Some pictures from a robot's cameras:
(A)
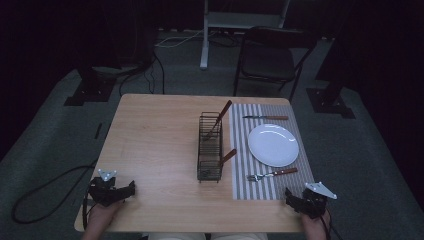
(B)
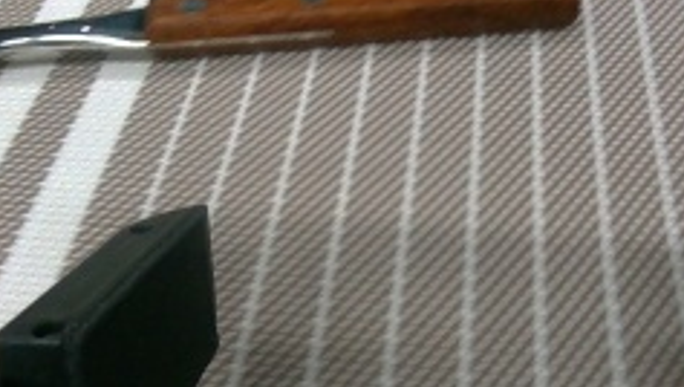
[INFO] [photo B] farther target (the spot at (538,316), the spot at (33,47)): the spot at (33,47)
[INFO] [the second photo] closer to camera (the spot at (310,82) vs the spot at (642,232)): the spot at (642,232)
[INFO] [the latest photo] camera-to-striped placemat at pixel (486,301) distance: 11.0 centimetres
